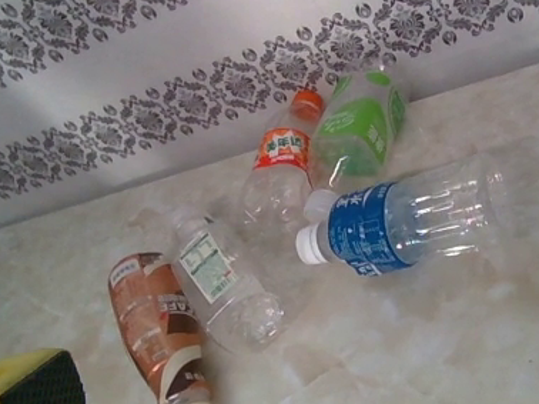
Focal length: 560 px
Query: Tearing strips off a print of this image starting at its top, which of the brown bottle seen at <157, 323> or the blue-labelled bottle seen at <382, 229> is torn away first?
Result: The blue-labelled bottle
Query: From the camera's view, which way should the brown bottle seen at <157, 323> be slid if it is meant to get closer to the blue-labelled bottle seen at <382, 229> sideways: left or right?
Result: Right
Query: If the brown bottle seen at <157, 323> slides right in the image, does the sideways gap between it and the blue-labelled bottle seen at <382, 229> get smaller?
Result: Yes
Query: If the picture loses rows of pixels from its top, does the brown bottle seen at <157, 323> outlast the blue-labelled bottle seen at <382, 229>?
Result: Yes
